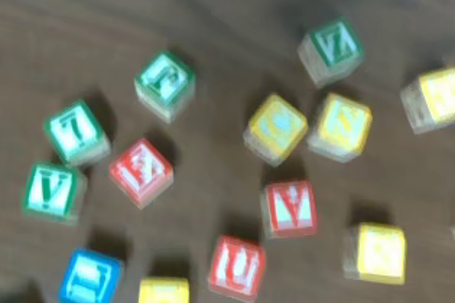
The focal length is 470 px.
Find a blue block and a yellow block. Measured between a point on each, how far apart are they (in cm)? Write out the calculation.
Blue block: pixel (93, 270), depth ≈ 28.5 cm
Yellow block: pixel (163, 292), depth ≈ 28.7 cm
Gap across the image ≈ 4.5 cm
Depth gap = 28.7 − 28.5 = 0.2 cm
Total distance = √(gap across the image² + depth gap²) = √(4.5² + 0.2²) = 4.5 cm
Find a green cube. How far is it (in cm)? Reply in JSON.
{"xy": [163, 82], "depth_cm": 30.8}
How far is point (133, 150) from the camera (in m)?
0.298
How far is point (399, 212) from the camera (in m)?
0.336
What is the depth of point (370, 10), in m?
0.359
